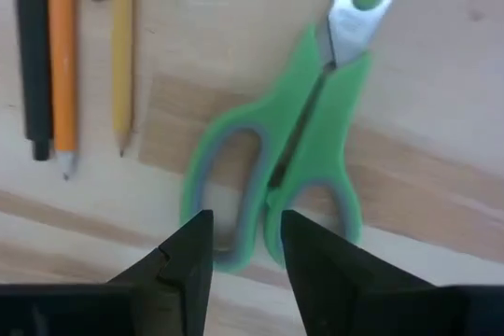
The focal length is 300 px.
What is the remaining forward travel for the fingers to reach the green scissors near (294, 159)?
Still 0.5 in.
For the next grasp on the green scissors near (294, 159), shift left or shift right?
Hmm, right.
